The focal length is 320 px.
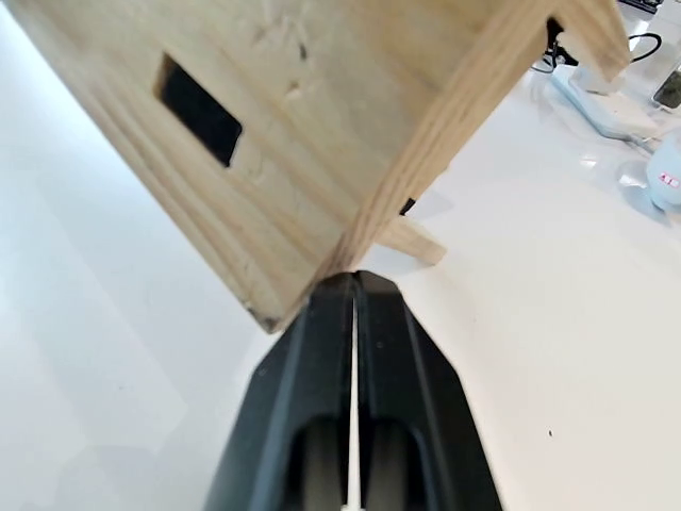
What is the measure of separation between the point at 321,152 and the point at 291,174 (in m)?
0.012

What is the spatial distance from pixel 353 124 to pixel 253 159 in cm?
3.5

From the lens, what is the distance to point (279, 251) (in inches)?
4.10

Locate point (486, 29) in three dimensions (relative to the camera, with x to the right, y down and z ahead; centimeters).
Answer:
(3.0, -5.2, 6.9)

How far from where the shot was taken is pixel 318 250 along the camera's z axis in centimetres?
9.6

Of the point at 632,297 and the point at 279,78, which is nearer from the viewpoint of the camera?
the point at 279,78

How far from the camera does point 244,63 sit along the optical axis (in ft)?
0.299

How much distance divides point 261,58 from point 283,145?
0.076ft

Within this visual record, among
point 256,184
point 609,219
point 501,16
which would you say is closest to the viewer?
point 501,16

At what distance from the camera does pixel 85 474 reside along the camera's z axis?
174 mm

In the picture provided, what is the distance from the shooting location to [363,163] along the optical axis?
0.270ft

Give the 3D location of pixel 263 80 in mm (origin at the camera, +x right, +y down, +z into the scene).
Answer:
(-23, -53, 90)

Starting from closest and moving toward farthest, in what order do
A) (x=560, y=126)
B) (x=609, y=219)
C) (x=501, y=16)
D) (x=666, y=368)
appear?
(x=501, y=16)
(x=666, y=368)
(x=609, y=219)
(x=560, y=126)

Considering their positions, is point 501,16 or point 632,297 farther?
point 632,297

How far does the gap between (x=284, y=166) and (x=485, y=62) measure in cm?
5.8

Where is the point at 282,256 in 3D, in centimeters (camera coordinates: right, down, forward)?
(-2.1, -0.5, 10.4)

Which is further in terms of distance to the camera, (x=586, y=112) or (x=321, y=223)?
(x=586, y=112)

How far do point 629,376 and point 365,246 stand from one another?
27.5 cm

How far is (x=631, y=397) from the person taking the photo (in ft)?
0.788

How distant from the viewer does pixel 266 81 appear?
0.293 ft

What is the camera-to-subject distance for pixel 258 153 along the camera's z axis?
0.319 feet

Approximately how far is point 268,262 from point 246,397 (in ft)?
0.176

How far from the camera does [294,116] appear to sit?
88 millimetres
